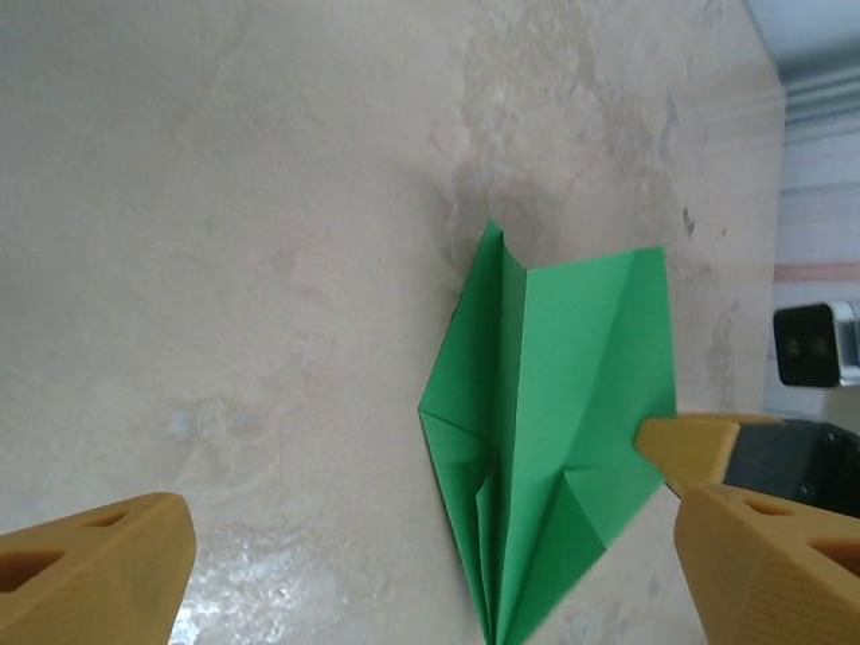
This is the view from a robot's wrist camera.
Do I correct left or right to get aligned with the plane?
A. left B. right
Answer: B.
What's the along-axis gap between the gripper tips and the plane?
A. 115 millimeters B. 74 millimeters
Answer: A.
